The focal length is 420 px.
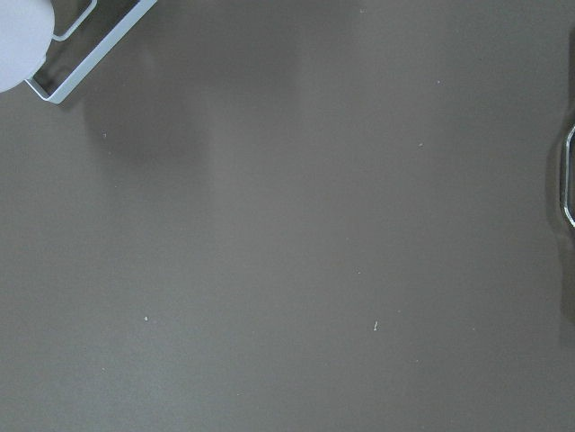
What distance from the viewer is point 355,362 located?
335 mm

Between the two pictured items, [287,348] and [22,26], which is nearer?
[22,26]

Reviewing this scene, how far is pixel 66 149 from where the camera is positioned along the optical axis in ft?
1.13

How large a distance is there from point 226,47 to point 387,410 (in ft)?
1.03

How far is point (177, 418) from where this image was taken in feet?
1.15

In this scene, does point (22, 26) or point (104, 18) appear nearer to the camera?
point (22, 26)

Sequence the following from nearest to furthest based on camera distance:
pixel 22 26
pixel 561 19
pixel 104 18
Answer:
pixel 22 26 → pixel 561 19 → pixel 104 18

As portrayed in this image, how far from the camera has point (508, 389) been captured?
12.87 inches

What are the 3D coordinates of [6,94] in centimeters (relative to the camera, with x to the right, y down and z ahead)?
(-23.3, -10.3, 34.4)

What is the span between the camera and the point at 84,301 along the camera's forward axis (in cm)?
35.1

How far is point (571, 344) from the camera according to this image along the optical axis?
12.62 inches

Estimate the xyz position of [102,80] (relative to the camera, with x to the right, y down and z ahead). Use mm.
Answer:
(-149, -111, 337)

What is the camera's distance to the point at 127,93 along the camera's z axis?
33.6cm

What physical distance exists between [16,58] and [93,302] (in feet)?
0.65

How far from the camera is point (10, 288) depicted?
356 millimetres

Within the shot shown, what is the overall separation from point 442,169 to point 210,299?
0.21 m

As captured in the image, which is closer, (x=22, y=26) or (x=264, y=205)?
(x=22, y=26)

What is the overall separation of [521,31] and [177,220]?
0.982 ft

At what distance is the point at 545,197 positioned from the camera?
315 millimetres

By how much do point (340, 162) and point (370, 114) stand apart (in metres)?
0.04

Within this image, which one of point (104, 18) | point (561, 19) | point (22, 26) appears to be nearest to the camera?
point (22, 26)

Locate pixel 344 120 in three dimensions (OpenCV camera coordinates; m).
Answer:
(0.044, -0.076, 0.323)

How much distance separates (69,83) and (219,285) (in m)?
0.20
